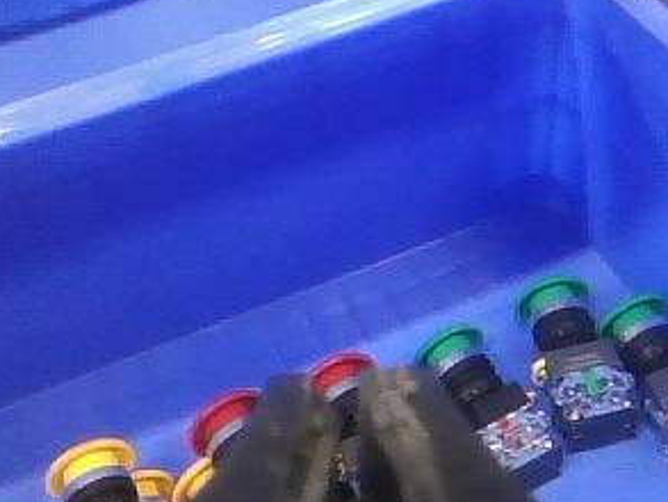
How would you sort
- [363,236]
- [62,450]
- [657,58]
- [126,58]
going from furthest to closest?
1. [126,58]
2. [363,236]
3. [62,450]
4. [657,58]

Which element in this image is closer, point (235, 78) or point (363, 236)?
point (235, 78)

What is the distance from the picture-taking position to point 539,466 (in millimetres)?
495

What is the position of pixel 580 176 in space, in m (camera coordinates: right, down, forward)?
(0.127, -0.038, 0.576)

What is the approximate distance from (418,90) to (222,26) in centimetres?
27.7

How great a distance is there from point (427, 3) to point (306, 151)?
0.09 metres

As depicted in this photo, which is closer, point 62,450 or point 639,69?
point 639,69

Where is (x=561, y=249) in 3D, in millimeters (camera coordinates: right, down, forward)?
(121, -1, 595)

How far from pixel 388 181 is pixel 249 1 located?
27.7cm

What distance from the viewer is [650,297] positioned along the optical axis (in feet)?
1.72

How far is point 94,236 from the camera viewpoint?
20.13 inches

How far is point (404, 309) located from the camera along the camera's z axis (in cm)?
58.0

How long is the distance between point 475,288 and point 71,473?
0.741 ft

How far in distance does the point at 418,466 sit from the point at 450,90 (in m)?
0.45

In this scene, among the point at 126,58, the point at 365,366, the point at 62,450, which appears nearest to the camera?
the point at 365,366

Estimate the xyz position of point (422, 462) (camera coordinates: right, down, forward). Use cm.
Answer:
(0.8, 1.8, 9.8)

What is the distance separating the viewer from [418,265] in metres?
0.60

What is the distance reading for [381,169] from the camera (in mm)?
555

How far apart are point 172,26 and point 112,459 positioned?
38.5cm

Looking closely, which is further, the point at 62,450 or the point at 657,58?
the point at 62,450

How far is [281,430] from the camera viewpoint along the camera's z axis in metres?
0.11

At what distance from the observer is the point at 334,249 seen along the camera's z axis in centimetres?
58.1

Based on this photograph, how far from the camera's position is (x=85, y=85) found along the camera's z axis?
0.48 meters
